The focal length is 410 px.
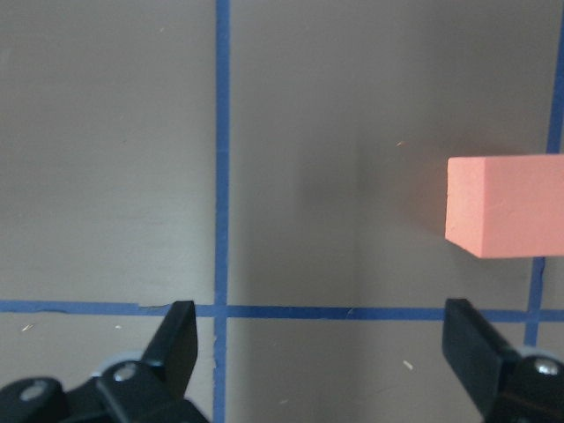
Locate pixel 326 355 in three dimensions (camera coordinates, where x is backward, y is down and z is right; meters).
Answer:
(-0.321, 0.113, 0.029)

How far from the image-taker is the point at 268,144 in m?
0.300

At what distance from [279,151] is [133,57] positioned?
0.405ft

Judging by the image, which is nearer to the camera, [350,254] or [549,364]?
[549,364]

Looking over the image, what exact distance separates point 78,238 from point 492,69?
0.327 m

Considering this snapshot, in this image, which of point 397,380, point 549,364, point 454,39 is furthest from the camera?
point 397,380

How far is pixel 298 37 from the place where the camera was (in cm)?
29.0

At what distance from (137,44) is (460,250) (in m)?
0.280

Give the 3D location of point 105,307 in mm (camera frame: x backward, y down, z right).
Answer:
(-318, 76, -142)

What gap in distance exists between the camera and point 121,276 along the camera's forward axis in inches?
12.39

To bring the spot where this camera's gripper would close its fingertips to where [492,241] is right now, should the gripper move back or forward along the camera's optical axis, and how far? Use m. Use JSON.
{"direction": "forward", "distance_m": 0.089}

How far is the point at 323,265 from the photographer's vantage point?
0.311m

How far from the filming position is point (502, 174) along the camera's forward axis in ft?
0.797

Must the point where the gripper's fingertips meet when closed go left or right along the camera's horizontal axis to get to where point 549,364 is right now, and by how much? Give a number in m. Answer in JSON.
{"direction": "right", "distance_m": 0.051}

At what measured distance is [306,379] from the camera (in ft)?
1.062

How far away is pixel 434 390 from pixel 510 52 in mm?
259

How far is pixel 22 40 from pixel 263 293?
25.3 cm

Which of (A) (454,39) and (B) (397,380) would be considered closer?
(A) (454,39)

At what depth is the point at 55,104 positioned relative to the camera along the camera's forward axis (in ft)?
0.979

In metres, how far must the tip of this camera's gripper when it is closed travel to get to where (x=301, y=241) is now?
0.151

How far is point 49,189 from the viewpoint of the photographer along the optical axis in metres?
0.307

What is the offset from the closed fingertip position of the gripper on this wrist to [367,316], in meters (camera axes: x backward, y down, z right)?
(-0.157, 0.043, 0.049)

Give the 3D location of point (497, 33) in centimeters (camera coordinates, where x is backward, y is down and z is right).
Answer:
(-28.8, -12.4, 14.6)

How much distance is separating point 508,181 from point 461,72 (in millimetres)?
95

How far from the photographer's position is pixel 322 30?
0.949 feet

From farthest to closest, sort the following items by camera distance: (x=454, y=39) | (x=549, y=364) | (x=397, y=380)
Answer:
(x=397, y=380) > (x=454, y=39) > (x=549, y=364)

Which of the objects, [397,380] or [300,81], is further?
[397,380]
